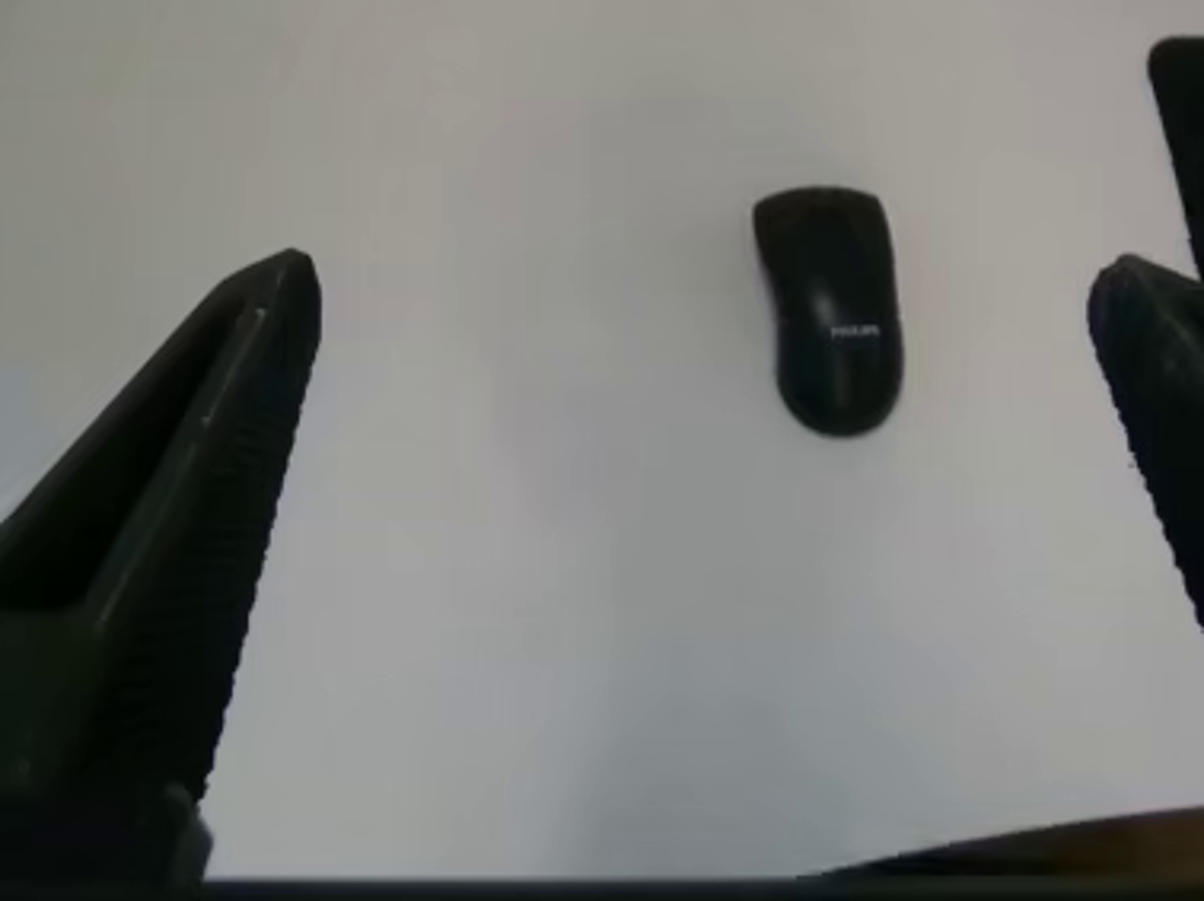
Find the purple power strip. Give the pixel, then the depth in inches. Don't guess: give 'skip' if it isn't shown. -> skip
